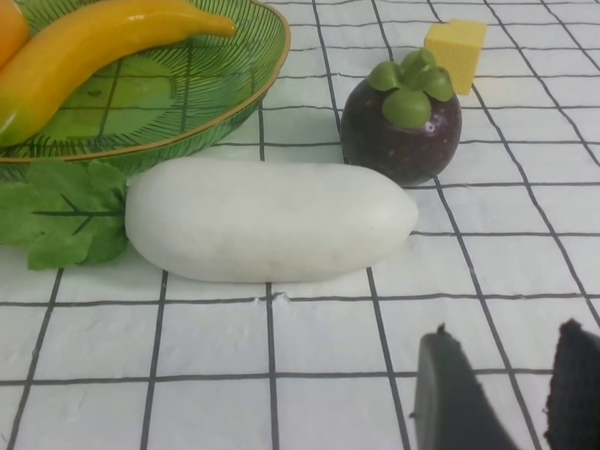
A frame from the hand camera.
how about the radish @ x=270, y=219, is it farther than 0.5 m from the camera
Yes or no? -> no
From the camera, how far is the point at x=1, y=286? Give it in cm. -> Somewhere near 27.6 cm.
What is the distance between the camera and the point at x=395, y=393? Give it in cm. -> The camera is 24.6 cm from the point at x=395, y=393.
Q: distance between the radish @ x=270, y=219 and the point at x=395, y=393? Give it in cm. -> I'd say 8.7 cm.
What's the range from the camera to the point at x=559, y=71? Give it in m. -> The camera is 0.448 m from the point at x=559, y=71.
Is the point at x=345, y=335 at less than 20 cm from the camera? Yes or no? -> no
